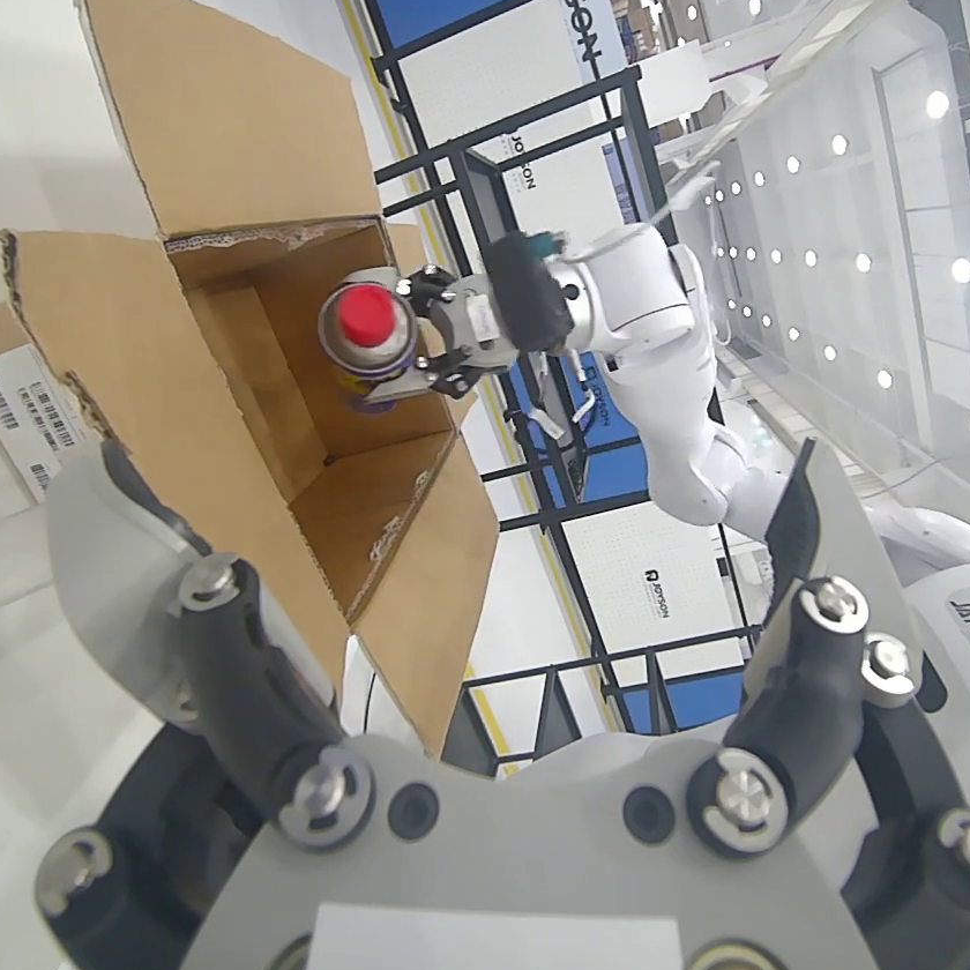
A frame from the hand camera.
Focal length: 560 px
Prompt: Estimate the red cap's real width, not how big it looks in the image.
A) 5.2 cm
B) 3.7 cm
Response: B

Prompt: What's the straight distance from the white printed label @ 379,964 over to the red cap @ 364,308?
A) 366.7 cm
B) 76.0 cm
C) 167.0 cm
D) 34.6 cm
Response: D

